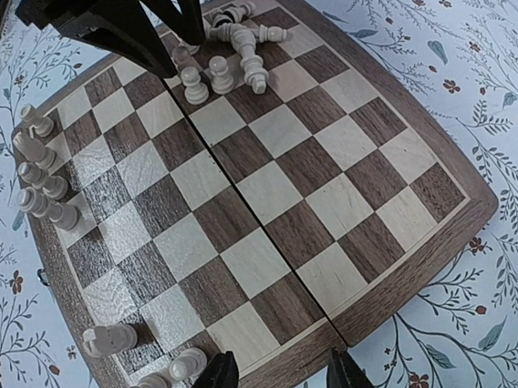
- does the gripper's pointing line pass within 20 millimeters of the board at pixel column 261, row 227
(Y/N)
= Y
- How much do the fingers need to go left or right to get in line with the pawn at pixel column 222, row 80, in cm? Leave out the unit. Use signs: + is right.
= -3.6
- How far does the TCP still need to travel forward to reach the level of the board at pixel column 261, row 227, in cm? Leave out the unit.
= 9.2
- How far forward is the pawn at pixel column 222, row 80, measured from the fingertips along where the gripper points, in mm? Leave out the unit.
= 148
